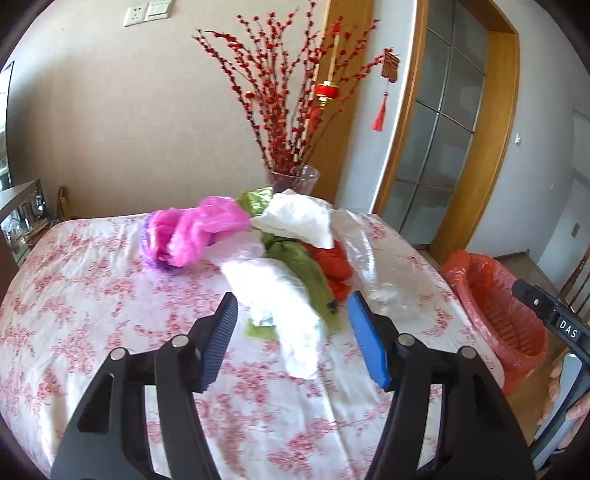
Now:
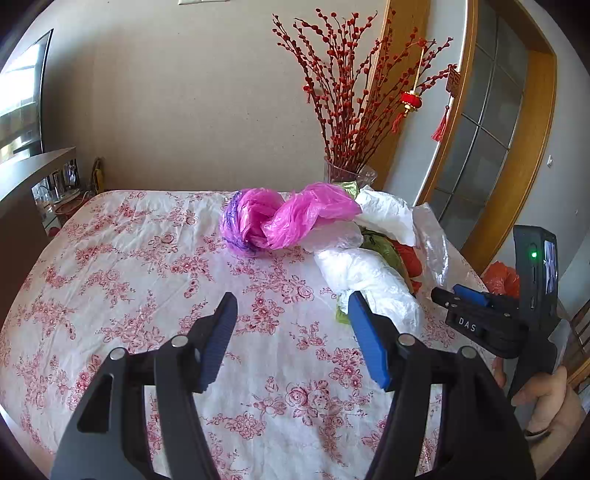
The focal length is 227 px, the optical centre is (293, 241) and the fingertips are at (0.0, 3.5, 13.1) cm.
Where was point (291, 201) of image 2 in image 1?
[182, 219]
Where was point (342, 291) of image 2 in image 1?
[249, 304]
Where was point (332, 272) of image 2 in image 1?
[237, 285]
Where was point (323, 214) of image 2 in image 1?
[207, 229]
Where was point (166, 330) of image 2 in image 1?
[97, 346]
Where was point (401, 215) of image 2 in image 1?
[318, 217]
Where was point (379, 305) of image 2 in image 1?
[279, 318]
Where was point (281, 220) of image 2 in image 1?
[177, 239]
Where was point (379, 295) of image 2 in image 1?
[278, 307]
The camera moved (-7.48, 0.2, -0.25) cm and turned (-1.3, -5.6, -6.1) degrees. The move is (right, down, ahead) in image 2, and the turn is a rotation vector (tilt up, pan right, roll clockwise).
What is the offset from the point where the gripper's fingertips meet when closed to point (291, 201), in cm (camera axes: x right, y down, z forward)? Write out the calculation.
Same point in image 1: (182, 219)
Lens distortion: too large to triangulate
Depth ≈ 19.1 cm
Right of the camera = (x - centre x) · depth / focal length = (291 - 293) · 19.1 / 227 = -0.2 cm
Down from the camera = (y - centre y) · depth / focal length = (201 - 241) · 19.1 / 227 = -3.4 cm
Offset = (right, down, depth) - fingertips = (-0.2, -3.4, 19.1) - (0.0, 3.5, 13.1) = (-0.2, -6.9, 6.0) cm
Between the fingers? no
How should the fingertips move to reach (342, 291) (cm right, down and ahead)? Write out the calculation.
Same point in image 1: (249, 304)
Lens distortion: small
Without the rotation = (249, 304) rotated by (1.3, 5.6, 6.1) degrees = (266, 294)
Parallax in x = 266 - 342 = -76 px
Pixels from centre = 266 - 293 = -27 px
Depth = (focal length · move right - pixels from centre · move ahead) / parallax = (227 · (-7.48) - (-27) · (-0.25)) / (-76) = (-1697.96 - 6.75) / (-76) = -1704.71 / (-76) = 22.4 cm
Right of the camera ≈ 5.0 cm
Down from the camera ≈ 5.2 cm
Offset = (right, down, depth) - fingertips = (5.0, 5.2, 22.4) - (0.0, 3.5, 13.1) = (5.0, 1.7, 9.3) cm
Between the fingers? no
